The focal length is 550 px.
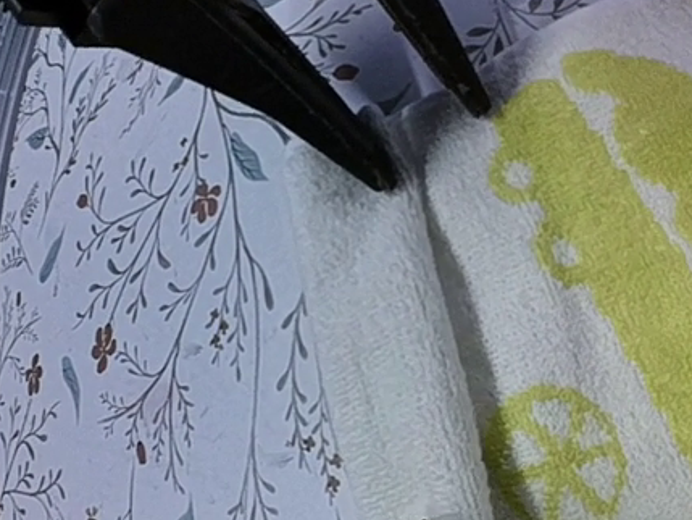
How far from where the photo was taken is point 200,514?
0.159 meters

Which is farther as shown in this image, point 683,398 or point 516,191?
point 516,191

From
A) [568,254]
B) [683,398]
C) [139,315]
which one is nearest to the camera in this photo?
[683,398]

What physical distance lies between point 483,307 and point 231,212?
0.100m

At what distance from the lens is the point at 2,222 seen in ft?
0.970

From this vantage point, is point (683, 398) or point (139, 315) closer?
point (683, 398)

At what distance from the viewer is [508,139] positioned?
0.401 ft

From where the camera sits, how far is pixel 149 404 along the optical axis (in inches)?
7.18

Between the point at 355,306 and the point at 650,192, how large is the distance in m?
0.071

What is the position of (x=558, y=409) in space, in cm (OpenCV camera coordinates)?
(4.1, 2.9, 9.8)

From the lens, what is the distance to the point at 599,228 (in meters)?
0.107

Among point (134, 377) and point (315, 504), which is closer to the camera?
point (315, 504)

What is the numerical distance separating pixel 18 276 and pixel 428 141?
24.0 centimetres

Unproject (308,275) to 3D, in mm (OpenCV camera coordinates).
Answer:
(-9, 4, 141)

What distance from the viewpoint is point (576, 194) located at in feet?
0.367

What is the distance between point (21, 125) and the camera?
0.321 m

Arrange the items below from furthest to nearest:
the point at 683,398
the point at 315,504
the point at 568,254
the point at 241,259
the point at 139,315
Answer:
the point at 139,315
the point at 241,259
the point at 315,504
the point at 568,254
the point at 683,398

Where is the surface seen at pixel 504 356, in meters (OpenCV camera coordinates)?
(0.032, 0.020, 0.108)

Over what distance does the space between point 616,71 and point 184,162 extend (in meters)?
0.157

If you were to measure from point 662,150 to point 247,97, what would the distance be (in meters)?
0.089

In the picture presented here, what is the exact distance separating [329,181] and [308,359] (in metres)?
0.049

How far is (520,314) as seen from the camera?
10.9 cm

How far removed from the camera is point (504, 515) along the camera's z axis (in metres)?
0.096
